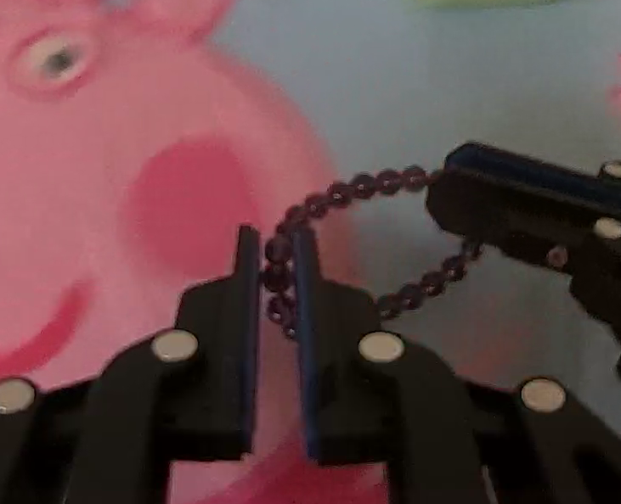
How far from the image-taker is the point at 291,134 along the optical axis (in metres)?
0.171

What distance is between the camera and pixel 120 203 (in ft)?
0.471

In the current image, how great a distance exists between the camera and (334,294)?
0.328ft

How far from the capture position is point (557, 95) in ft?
0.736

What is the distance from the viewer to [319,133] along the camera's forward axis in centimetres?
17.4

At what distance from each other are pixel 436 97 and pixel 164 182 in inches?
4.44

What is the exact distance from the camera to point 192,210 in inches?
5.87

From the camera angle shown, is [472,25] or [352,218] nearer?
[352,218]

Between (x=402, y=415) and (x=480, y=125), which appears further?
(x=480, y=125)

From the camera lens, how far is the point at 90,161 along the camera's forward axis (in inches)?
5.74

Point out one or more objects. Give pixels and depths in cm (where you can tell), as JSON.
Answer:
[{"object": "bedsheet", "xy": [351, 61], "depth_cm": 19.4}, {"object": "purple bead bracelet", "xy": [355, 184]}]

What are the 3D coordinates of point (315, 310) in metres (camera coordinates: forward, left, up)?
(0.095, -0.001, -0.011)

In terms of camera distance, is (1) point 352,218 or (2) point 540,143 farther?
(2) point 540,143

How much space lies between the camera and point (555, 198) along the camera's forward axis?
121mm

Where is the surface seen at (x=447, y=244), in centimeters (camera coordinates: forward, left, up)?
(16.8, -4.4, 0.1)

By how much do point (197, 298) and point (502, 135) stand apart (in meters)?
0.151

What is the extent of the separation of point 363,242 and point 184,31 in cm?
10.2

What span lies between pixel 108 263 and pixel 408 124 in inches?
4.56
